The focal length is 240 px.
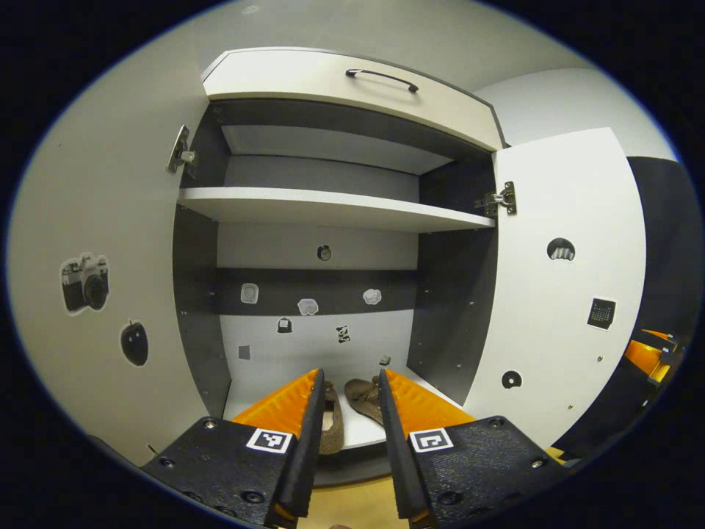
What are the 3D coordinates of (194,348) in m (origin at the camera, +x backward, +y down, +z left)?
(-0.264, 0.137, 0.229)

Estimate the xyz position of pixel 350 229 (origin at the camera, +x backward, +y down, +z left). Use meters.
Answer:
(-0.543, -0.093, 0.004)

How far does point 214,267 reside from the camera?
440 mm

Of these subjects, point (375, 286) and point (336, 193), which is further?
point (375, 286)

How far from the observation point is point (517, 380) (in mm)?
275

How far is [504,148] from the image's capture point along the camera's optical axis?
1.079 ft

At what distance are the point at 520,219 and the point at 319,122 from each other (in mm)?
373

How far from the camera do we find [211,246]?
1.331 ft

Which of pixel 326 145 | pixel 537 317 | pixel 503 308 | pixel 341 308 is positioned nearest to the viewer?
pixel 537 317

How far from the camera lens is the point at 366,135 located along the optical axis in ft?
1.19

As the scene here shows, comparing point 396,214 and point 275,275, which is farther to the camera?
point 275,275

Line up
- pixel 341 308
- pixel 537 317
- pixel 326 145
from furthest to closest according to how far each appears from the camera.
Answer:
1. pixel 341 308
2. pixel 326 145
3. pixel 537 317

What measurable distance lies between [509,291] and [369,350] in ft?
1.28

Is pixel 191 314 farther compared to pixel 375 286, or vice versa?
pixel 375 286

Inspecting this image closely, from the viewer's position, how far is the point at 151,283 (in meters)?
0.15

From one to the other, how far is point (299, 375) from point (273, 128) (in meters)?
0.63

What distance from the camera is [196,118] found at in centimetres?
18.2

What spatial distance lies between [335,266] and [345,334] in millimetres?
194

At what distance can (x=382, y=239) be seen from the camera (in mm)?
567

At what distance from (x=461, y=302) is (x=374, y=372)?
33.5 cm

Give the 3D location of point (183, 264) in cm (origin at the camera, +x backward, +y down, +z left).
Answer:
(-24.8, -0.1, 22.0)

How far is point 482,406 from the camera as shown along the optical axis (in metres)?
0.33

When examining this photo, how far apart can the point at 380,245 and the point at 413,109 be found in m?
0.36
